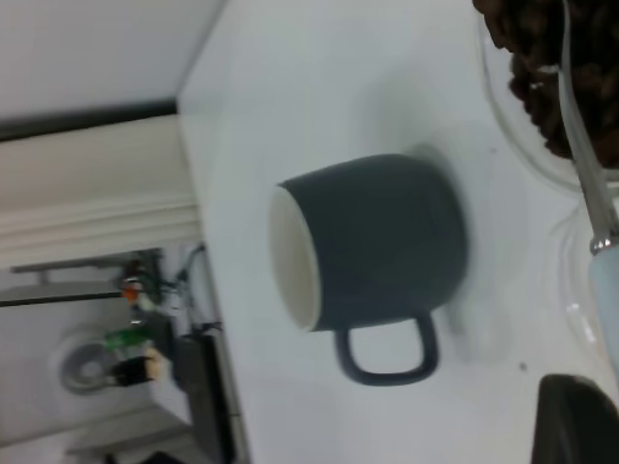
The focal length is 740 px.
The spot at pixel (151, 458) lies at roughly 2.567 metres from the camera.
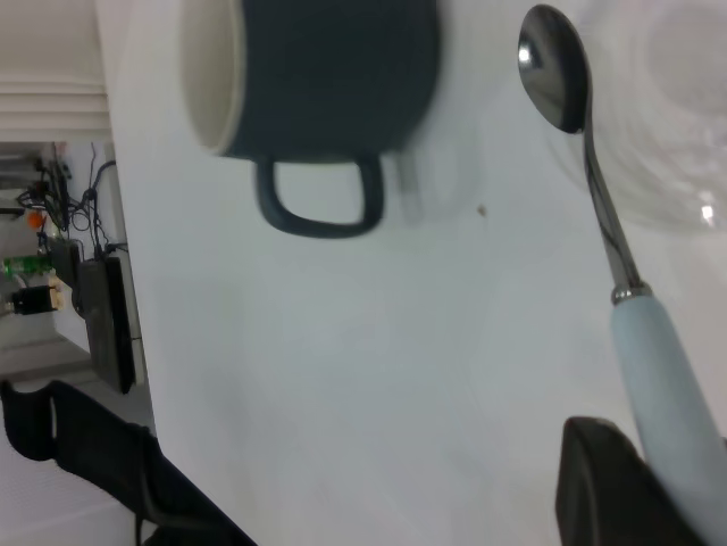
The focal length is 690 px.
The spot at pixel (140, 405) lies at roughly 2.369 metres from the camera.
